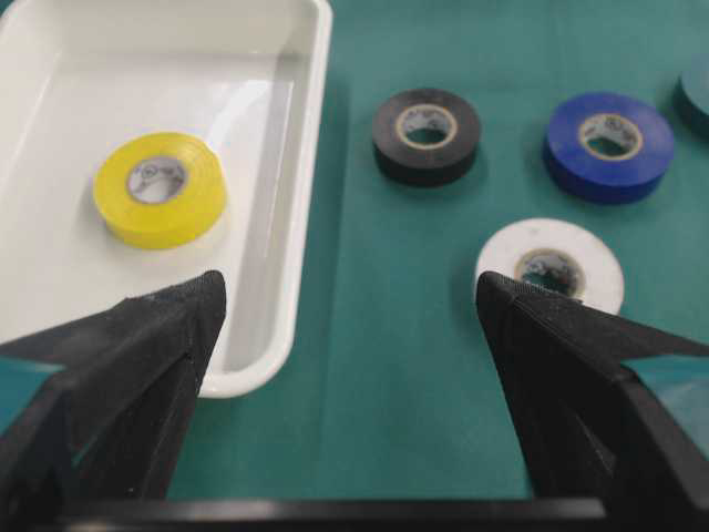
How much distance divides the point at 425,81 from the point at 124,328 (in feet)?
1.310

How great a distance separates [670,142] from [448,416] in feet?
0.711

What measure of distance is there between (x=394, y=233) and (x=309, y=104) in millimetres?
92

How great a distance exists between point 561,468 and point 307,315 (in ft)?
0.887

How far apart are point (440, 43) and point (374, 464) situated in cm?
30.3

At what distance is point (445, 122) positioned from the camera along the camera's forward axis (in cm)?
44.3

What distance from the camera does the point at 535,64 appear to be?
0.486 metres

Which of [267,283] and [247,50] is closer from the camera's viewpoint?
[267,283]

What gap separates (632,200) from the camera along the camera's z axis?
41.7 centimetres

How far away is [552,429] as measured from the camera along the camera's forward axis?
0.429ft

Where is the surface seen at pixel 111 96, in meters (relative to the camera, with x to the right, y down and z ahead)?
(-0.161, -0.113, 0.485)

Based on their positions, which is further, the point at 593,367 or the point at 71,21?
the point at 71,21

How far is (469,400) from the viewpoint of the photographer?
359 millimetres

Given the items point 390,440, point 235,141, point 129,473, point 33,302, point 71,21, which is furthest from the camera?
point 71,21

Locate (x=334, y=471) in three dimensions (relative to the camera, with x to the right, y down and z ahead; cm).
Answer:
(-0.5, 10.2, 34.3)

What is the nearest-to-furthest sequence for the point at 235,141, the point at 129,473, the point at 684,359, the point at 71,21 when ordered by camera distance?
the point at 684,359 < the point at 129,473 < the point at 235,141 < the point at 71,21

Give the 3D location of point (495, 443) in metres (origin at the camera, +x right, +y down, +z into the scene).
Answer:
(0.074, 0.090, 0.347)

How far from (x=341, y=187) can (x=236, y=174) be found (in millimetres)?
67

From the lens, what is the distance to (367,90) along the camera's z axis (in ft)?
1.575

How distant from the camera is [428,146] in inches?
16.82

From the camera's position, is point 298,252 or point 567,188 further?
point 567,188

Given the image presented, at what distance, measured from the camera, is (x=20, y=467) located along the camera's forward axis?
8.8 cm

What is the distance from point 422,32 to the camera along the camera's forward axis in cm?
50.9
